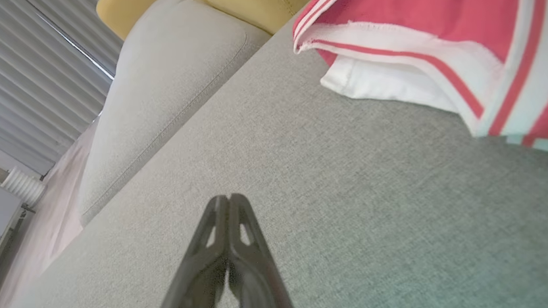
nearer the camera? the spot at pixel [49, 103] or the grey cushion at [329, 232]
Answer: grey cushion at [329, 232]
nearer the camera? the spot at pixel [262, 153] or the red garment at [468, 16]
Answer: red garment at [468, 16]
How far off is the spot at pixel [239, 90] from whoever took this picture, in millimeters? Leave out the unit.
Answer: 344
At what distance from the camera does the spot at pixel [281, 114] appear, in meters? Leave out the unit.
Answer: 0.254
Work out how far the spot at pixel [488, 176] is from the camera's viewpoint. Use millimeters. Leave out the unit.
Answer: 142
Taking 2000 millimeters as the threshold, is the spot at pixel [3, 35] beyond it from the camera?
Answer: Yes
